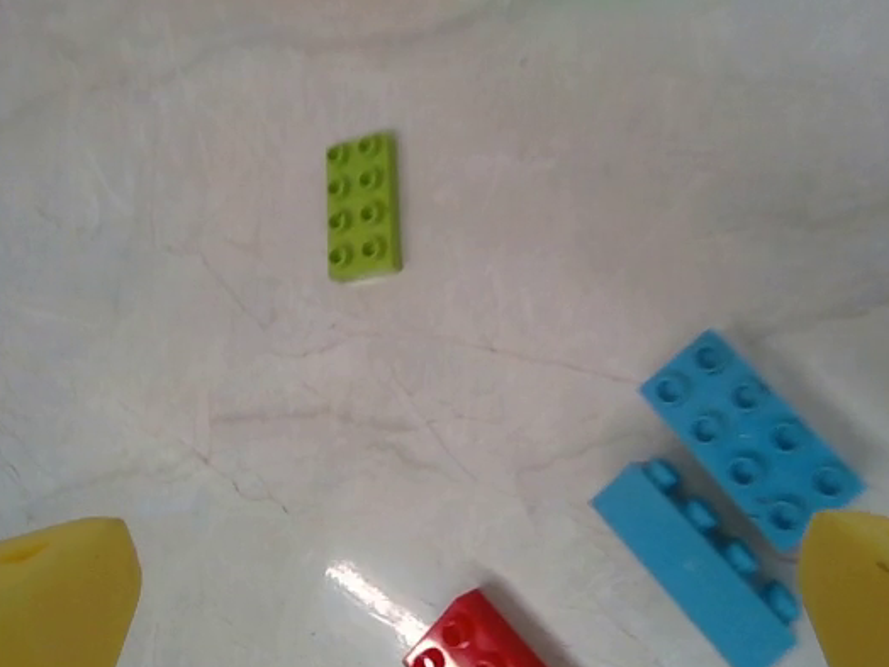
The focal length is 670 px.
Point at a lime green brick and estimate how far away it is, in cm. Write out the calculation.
Position in the image: (363, 177)
Edges: (358, 140), (366, 277)
Size in pixels = √((366 - 358)² + (277 - 140)²) = 137 px
Real size ≈ 6.2 cm
Depth = focal length × real size / size in pixels = 670 × 6.2 / 137 = 30.3 cm
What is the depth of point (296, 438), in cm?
29.1
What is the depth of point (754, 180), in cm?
23.7
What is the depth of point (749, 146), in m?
0.240
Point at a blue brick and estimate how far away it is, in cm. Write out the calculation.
Position in the image: (774, 465)
Edges: (712, 474), (788, 406)
Size in pixels = √((788 - 712)² + (474 - 406)²) = 102 px
Real size ≈ 3.1 cm
Depth = focal length × real size / size in pixels = 670 × 3.1 / 102 = 20.4 cm
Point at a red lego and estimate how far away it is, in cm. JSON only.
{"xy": [472, 659], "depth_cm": 22.3}
